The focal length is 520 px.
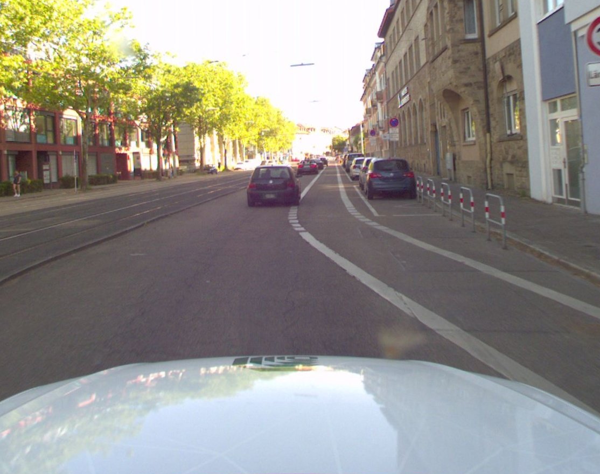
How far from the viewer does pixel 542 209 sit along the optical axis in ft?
42.0

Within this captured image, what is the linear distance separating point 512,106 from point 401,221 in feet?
25.2

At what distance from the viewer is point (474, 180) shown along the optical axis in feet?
68.6

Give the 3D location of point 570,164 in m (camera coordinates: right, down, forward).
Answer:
(6.51, -1.79, 12.94)

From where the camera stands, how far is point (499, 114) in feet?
58.5

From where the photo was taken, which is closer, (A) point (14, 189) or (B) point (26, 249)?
(B) point (26, 249)

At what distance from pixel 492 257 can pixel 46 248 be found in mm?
7219

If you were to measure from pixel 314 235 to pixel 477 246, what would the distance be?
305 cm

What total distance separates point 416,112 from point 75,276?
32.6 m

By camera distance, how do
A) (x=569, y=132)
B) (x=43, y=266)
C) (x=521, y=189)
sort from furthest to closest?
(x=521, y=189), (x=569, y=132), (x=43, y=266)

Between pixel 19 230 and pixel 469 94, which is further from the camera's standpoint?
pixel 469 94

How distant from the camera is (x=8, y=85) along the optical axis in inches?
965

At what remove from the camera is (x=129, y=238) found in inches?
410

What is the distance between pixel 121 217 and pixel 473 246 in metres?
9.24

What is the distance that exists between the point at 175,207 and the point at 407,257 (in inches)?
392

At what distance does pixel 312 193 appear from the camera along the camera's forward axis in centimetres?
2199

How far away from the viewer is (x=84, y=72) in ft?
127

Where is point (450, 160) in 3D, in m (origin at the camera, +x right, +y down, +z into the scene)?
(6.93, -3.58, 24.51)

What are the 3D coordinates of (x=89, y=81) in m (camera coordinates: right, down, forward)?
(-15.13, -10.98, 35.46)

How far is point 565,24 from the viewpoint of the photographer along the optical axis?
11842 mm

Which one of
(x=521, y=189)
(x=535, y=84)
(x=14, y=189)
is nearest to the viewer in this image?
(x=535, y=84)

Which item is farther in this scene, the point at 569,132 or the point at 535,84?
the point at 535,84

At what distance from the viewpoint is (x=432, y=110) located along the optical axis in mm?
29441
